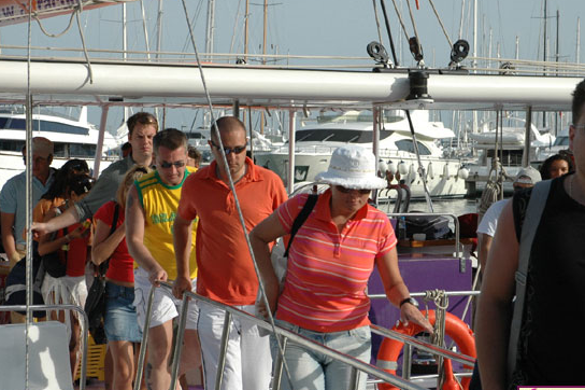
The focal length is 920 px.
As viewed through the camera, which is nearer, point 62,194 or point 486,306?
point 486,306

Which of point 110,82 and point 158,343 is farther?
point 110,82

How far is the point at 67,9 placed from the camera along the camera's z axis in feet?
21.0

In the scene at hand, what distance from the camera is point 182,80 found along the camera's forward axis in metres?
6.58

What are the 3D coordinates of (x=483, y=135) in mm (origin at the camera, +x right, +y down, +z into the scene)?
(7877, -2462, 38122)

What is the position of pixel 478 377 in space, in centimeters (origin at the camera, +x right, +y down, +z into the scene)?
(54, 53, 268)

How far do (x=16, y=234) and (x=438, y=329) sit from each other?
12.1 feet

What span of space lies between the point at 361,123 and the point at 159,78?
29.3 metres

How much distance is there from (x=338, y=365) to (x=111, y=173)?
2459 mm

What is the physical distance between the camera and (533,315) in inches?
96.4

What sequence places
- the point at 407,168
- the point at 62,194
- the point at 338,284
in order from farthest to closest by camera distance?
the point at 407,168
the point at 62,194
the point at 338,284

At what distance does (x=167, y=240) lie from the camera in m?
5.32

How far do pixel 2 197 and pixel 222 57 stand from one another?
2.14 m

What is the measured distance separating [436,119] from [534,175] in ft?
143

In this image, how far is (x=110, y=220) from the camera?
18.3ft

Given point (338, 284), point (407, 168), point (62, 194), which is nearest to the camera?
point (338, 284)

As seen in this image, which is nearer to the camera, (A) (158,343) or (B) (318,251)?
(B) (318,251)

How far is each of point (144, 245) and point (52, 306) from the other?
79 cm

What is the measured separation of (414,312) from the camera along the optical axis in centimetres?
416

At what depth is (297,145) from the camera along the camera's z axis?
105 ft

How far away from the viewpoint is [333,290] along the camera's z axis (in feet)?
13.4

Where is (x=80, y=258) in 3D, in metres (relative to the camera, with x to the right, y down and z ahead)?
(-1.45, 0.43, 6.25)

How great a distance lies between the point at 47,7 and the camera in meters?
6.45
